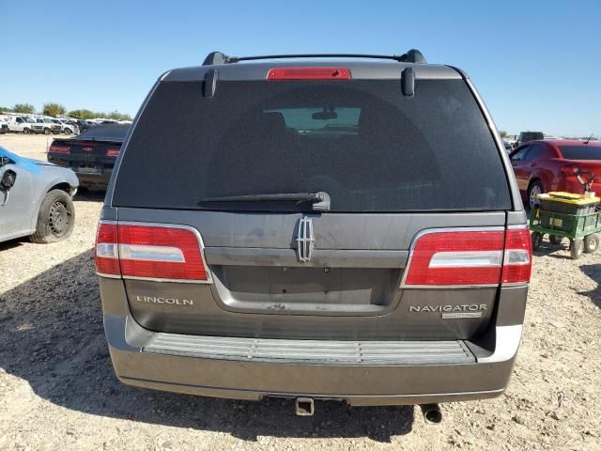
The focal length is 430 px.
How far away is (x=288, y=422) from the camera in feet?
8.44

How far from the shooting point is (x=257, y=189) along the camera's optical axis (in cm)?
194

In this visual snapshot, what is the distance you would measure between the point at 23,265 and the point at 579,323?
6.37m

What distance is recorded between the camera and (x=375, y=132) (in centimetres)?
202

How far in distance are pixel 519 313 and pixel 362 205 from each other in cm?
90

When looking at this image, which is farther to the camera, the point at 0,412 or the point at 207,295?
the point at 0,412

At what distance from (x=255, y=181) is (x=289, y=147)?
0.78ft

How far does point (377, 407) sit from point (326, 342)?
984mm

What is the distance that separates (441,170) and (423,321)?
704 mm

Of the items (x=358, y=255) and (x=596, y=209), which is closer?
(x=358, y=255)

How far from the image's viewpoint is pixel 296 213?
192 cm

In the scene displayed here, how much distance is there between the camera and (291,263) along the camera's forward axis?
6.34ft

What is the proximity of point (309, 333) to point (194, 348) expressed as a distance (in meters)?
0.54

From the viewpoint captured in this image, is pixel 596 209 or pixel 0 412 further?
pixel 596 209

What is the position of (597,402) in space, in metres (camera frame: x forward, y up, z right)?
(2.85, -1.18, 1.98)

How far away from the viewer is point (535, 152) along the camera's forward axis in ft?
31.7

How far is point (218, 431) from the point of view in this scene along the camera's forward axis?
2480 mm

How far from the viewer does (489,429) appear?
8.34 ft

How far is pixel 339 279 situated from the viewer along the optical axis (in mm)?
1999

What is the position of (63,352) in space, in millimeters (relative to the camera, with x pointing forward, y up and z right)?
(3320, -987, -1840)

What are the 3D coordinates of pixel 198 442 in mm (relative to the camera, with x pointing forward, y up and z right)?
(2393, -1210, -570)

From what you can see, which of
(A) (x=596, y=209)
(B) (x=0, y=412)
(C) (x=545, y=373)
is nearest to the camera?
(B) (x=0, y=412)

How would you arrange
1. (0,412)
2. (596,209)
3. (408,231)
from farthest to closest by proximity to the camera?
(596,209) → (0,412) → (408,231)
